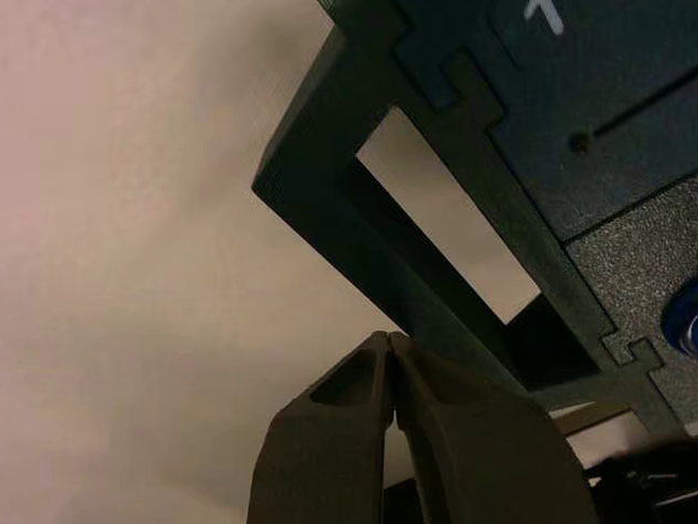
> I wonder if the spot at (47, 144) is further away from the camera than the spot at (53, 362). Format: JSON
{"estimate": false}
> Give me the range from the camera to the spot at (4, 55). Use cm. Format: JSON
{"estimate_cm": 17.2}
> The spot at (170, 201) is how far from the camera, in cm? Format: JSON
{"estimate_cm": 20.9}
